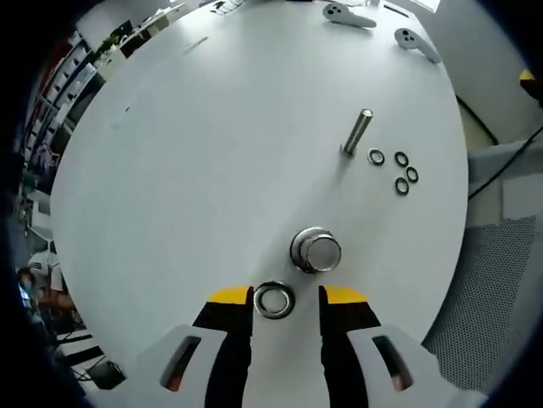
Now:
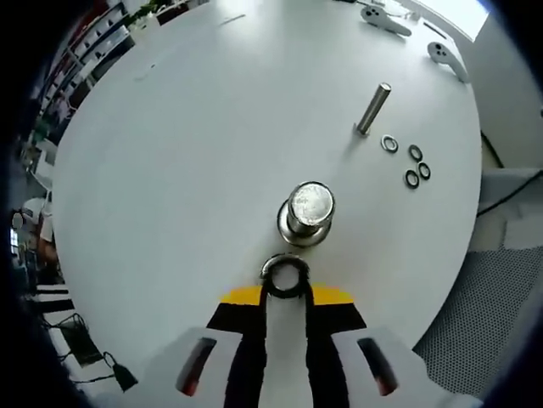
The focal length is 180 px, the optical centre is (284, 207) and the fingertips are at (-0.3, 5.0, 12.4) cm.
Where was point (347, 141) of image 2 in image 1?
[335, 164]
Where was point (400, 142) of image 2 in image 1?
[386, 152]
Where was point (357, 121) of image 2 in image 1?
[343, 144]
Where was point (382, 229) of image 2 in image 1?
[380, 238]
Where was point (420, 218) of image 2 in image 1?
[413, 220]
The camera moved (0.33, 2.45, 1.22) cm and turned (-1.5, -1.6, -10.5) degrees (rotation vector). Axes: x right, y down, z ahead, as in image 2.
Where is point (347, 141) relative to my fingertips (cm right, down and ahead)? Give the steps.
Same point in image 1: (335, 164)
Lens distortion: too large to triangulate
Depth ≈ 15.2 cm
Right of the camera ≈ 5.9 cm
Down from the camera ≈ -6.1 cm
From the fingertips = (right, down, depth) − fingertips = (5.9, -6.1, 15.2) − (-0.3, 5.0, 12.4) = (6.2, -11.1, 2.8) cm
Would closing now pinch that exact spot? no
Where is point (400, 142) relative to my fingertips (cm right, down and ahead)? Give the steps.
Same point in image 1: (386, 152)
Lens distortion: too large to triangulate
Depth ≈ 15.1 cm
Right of the camera ≈ 12.2 cm
Down from the camera ≈ -6.8 cm
From the fingertips = (right, down, depth) − fingertips = (12.2, -6.8, 15.1) − (-0.3, 5.0, 12.4) = (12.5, -11.8, 2.7) cm
Would closing now pinch that exact spot? no
